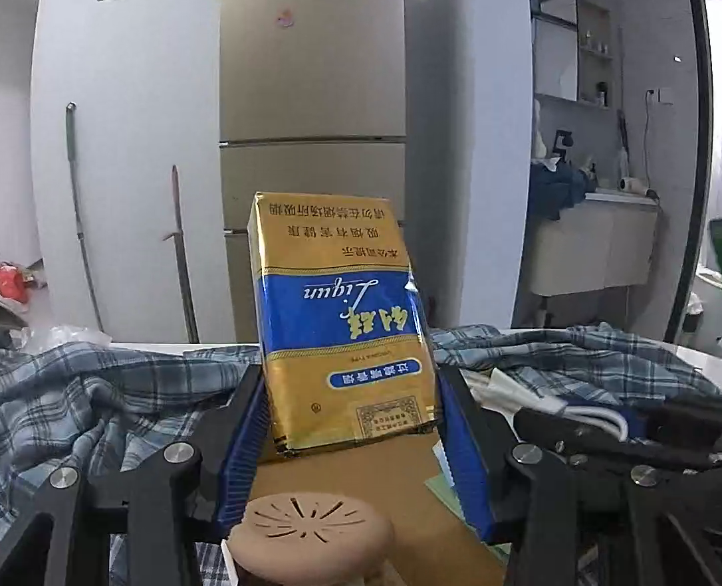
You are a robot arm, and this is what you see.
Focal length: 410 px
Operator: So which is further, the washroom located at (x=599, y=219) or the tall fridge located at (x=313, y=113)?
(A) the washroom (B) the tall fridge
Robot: (A)
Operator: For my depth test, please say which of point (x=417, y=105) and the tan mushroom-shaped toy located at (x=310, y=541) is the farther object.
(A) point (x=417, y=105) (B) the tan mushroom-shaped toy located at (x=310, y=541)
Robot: (A)
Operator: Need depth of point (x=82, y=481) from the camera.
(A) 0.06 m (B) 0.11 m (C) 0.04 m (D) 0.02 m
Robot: (A)
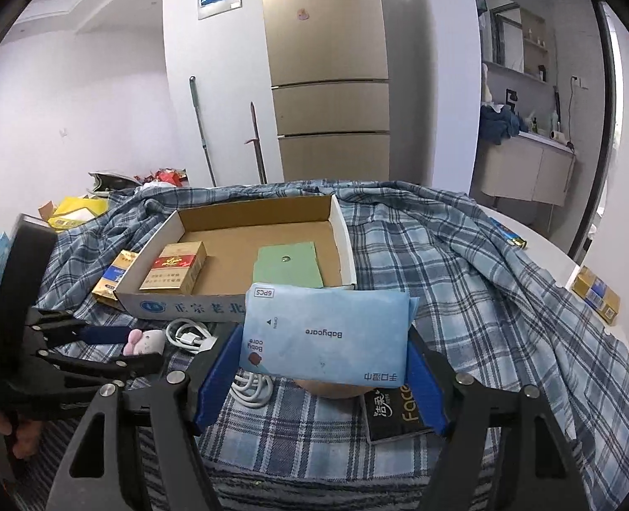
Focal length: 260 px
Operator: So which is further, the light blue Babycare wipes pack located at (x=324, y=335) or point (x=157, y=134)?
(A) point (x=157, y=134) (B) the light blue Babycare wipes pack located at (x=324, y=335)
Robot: (A)
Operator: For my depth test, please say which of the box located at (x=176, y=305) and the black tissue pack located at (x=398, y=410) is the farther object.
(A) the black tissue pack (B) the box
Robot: (B)
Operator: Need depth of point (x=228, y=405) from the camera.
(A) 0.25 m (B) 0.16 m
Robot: (B)
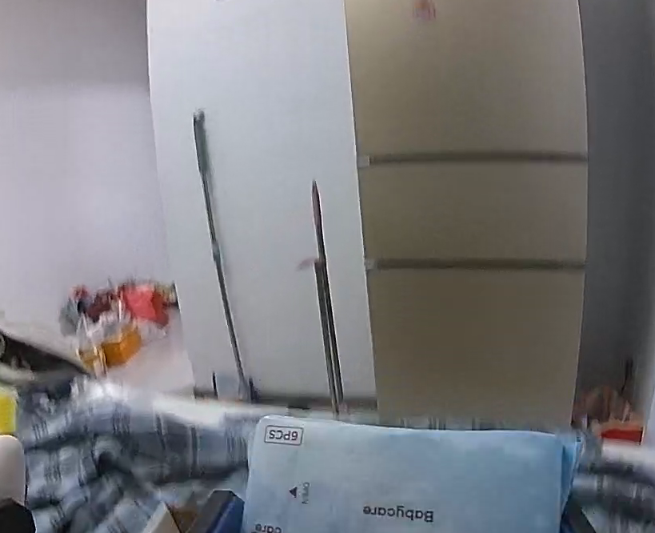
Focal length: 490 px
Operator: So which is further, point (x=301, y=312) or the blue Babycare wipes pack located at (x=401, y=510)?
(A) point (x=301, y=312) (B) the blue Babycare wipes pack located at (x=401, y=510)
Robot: (A)
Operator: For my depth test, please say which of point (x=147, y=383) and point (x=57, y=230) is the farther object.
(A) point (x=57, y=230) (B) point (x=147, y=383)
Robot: (A)
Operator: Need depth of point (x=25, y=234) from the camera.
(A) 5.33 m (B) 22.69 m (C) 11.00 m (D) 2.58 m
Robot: (D)
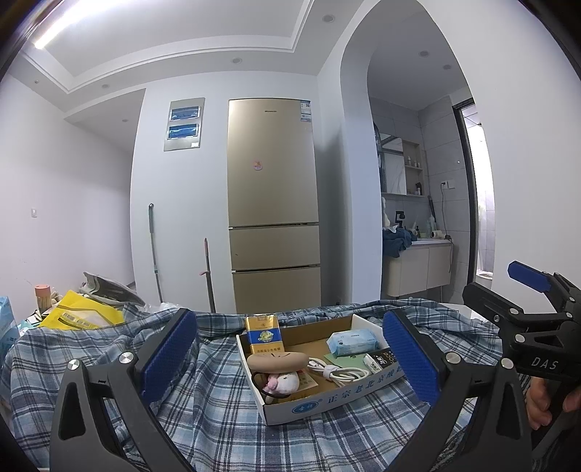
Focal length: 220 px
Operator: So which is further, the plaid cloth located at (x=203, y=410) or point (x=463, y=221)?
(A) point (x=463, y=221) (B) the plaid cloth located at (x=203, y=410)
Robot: (A)
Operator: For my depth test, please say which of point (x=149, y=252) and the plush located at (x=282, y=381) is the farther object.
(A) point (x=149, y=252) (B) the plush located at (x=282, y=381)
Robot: (A)
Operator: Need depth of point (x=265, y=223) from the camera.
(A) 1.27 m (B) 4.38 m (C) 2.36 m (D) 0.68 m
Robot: (A)
